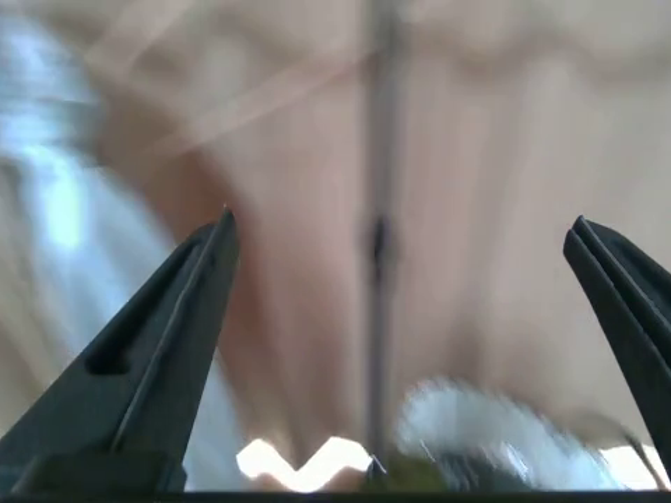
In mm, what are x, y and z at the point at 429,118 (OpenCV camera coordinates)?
(138, -193, 649)

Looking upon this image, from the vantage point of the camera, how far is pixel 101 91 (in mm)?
598

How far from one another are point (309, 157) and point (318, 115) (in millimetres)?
66

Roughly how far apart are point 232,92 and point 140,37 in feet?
0.393

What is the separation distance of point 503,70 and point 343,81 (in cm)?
22.6

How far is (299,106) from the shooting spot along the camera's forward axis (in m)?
0.628

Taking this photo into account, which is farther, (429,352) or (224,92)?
(429,352)

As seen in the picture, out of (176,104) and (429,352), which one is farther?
(429,352)

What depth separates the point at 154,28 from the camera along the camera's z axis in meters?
0.553

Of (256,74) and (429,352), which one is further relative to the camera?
(429,352)

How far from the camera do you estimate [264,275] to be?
79.3cm

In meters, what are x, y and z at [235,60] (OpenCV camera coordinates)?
(-0.124, -0.240, 0.582)

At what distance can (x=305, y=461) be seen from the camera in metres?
1.128

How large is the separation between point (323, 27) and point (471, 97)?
0.229 m

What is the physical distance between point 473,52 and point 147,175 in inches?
19.15

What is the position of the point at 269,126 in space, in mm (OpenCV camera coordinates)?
(-91, -174, 642)

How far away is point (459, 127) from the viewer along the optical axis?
2.171 ft

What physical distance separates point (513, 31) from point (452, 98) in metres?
0.115

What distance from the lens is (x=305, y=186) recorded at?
70.5 centimetres

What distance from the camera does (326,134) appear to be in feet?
2.158

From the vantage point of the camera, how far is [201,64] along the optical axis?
0.581m
